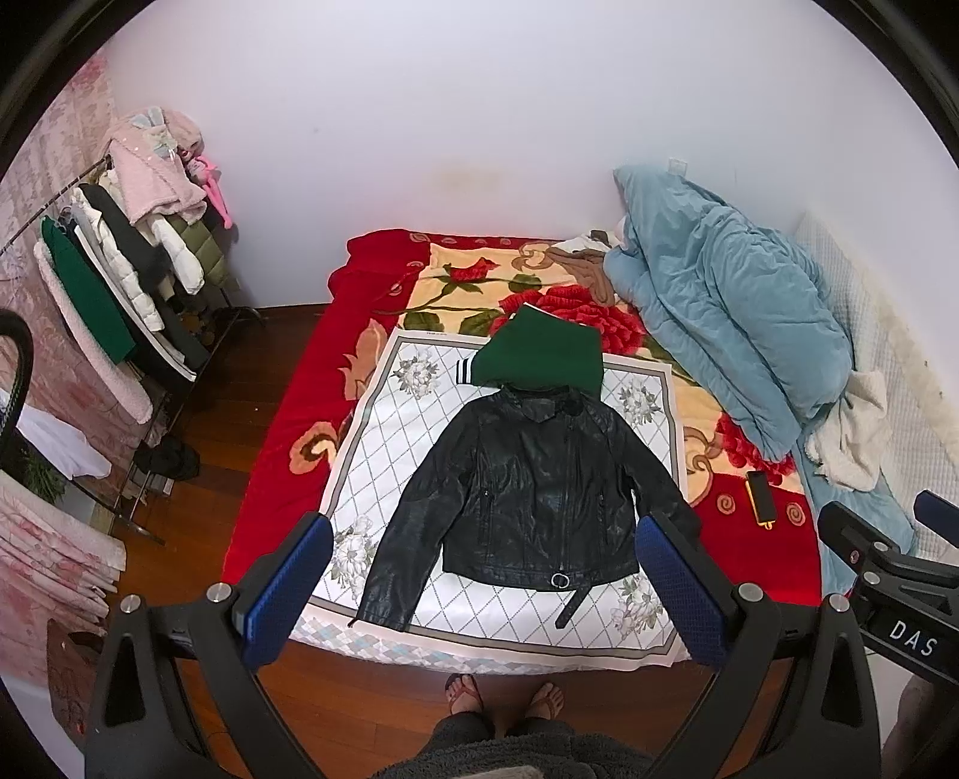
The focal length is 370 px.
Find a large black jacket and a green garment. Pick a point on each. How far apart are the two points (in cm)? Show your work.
Large black jacket: at (527, 488), depth: about 66.4 cm
Green garment: at (540, 350), depth: about 84.4 cm
Gap across the image: about 28.5 cm
Depth gap = 84.4 - 66.4 = 18.0 cm
Total distance = sqrt(gap across the image^2 + depth gap^2) = sqrt(28.5^2 + 18.0^2) = 33.7 cm
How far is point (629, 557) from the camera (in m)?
0.57
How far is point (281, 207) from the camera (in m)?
1.21
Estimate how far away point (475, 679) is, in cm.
75.7
